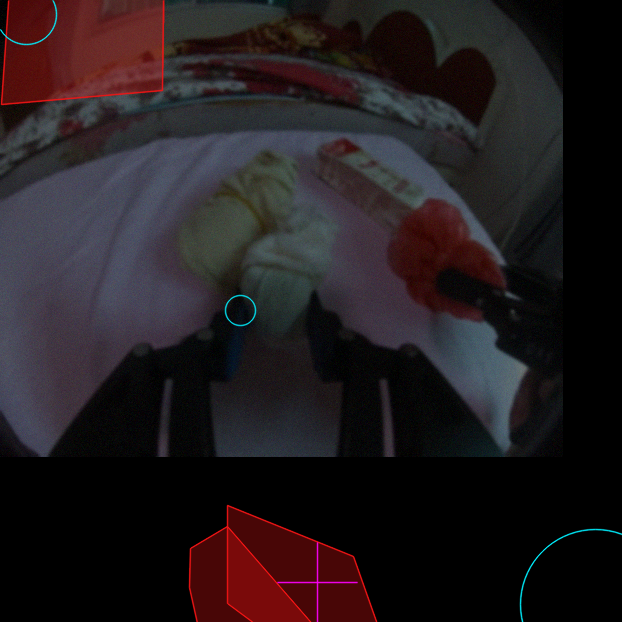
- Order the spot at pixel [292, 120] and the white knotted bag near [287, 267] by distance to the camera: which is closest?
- The closer one is the white knotted bag near [287, 267].
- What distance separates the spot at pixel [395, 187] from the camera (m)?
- Approximately 0.167 metres.
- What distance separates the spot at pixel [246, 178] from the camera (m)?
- The spot at pixel [246, 178] sits about 0.140 metres away.
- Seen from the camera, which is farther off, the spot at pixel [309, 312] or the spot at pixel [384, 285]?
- The spot at pixel [384, 285] is deeper.
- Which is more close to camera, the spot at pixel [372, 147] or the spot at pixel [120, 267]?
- The spot at pixel [120, 267] is nearer.
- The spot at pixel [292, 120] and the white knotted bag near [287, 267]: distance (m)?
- Roughly 0.311 metres in a straight line.
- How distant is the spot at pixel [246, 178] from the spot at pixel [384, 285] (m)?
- Roughly 0.126 metres.
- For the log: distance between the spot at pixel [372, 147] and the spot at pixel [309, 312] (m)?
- roughly 0.298 metres
